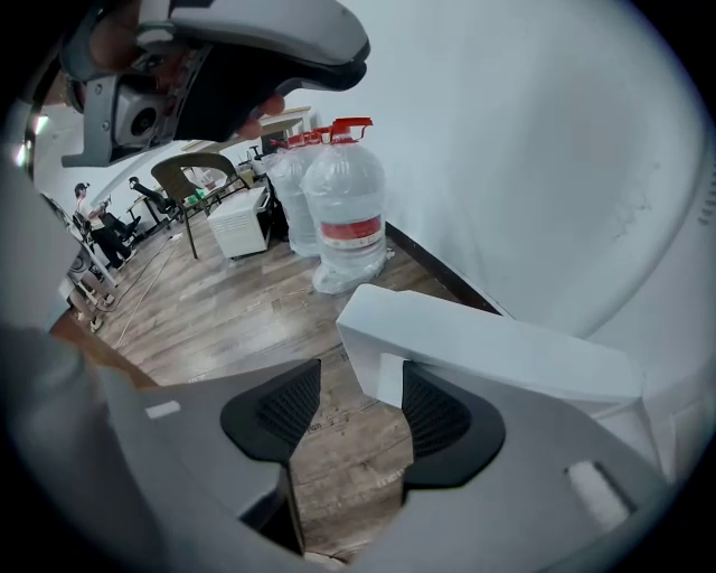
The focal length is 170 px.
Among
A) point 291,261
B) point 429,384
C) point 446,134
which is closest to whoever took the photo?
point 429,384

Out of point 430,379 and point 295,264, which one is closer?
point 430,379

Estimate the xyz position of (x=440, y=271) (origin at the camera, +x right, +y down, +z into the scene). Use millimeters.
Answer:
(311, -36, 598)

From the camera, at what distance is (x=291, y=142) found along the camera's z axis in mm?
508

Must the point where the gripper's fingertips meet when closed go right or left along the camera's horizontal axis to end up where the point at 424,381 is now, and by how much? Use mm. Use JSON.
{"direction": "right", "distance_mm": 38}

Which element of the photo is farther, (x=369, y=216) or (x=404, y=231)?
(x=404, y=231)

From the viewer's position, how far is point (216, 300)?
0.655 metres

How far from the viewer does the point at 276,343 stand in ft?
1.650

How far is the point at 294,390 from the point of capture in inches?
2.76

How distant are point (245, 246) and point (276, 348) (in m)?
0.623

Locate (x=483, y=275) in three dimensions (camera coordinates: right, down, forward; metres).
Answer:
(0.377, -0.015, 0.436)

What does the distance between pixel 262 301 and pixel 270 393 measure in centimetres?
67.7

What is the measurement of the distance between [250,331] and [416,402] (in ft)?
2.092

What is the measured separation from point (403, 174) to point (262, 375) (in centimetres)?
71.5

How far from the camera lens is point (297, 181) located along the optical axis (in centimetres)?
54.5

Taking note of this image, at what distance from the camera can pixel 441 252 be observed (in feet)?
1.853

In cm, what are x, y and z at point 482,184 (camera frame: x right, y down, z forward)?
(31.5, -24.4, 33.3)

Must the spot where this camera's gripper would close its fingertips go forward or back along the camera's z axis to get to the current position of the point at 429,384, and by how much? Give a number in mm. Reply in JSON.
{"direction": "back", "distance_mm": 42}

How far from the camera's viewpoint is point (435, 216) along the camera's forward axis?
0.526 meters

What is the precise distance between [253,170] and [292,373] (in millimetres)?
3660

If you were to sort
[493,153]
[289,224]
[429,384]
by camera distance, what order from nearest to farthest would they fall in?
[429,384]
[493,153]
[289,224]

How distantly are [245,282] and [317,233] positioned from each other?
447 millimetres

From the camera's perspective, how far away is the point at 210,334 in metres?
0.532

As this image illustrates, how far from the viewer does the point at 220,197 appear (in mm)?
969

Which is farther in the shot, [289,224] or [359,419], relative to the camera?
[289,224]

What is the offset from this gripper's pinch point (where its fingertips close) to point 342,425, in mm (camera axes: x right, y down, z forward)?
(-29, 300, 229)

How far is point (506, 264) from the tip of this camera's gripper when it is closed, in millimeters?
478
